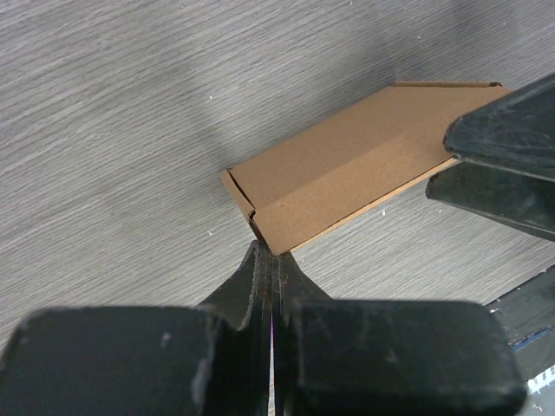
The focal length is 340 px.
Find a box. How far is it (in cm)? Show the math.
Location: (301, 188)
Opposite edges: (244, 217), (501, 86)
Size in the image = √((501 − 244)² + (217 − 86)²) = 288 px
True size ≈ 12.8 cm
Distance from the camera = focal length × true size / size in the image = 340 × 12.8 / 288 = 15.1 cm
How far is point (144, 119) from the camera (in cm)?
19.9
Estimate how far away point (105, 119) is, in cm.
19.4
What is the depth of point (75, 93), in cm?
18.7
